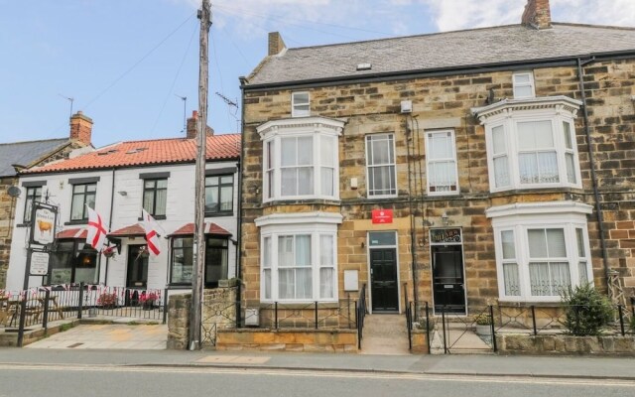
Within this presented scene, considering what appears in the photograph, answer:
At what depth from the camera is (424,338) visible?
11094 mm

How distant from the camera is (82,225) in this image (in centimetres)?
2103

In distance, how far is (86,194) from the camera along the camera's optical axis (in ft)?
70.1

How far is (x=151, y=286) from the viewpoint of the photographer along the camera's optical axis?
1933 cm

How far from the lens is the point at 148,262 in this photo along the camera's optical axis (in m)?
19.9

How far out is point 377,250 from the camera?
604 inches

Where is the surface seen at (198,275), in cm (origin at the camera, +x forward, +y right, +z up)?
(1252, -341, -221)

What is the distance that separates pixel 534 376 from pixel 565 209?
687 cm

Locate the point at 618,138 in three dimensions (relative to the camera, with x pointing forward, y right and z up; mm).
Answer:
(14461, 10003, 1994)

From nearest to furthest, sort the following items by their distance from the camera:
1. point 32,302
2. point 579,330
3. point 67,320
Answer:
1. point 579,330
2. point 67,320
3. point 32,302

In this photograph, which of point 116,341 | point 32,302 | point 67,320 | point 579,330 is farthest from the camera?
point 32,302

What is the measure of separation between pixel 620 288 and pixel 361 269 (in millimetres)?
8035

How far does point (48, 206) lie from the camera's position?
16266 millimetres

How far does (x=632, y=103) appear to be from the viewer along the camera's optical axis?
47.9ft

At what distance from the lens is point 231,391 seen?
7590 millimetres

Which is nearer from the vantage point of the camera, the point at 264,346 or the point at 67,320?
the point at 264,346

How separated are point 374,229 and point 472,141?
462cm

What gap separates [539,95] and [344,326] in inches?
408

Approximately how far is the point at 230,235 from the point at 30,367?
9491 mm

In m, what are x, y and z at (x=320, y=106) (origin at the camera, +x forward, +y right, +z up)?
(16.47, 0.13, 3.47)

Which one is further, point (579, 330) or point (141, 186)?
point (141, 186)

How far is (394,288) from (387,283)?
0.29 m

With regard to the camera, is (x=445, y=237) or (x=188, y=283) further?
(x=188, y=283)
